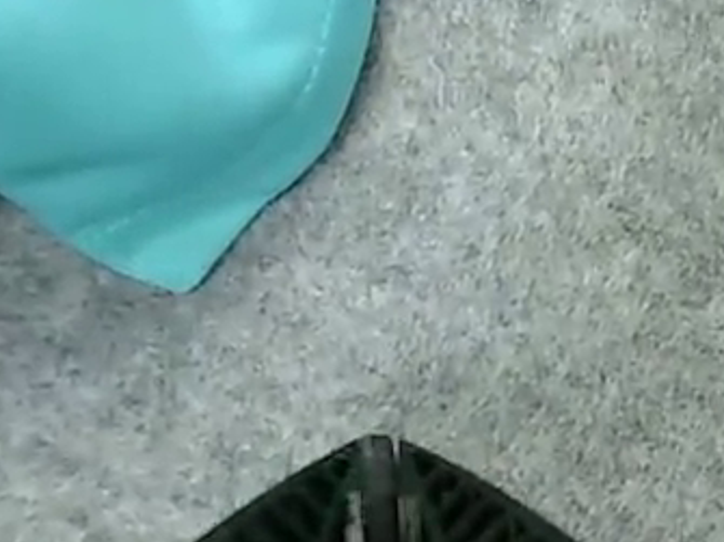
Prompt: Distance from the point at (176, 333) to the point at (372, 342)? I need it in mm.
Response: around 29 mm

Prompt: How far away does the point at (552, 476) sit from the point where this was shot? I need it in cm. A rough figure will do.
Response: around 16 cm

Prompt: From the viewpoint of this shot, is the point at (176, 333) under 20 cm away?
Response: yes

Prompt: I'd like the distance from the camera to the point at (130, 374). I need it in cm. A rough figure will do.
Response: around 14 cm

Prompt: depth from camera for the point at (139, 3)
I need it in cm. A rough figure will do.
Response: around 11 cm

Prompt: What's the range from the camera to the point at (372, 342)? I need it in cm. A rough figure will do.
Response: around 15 cm

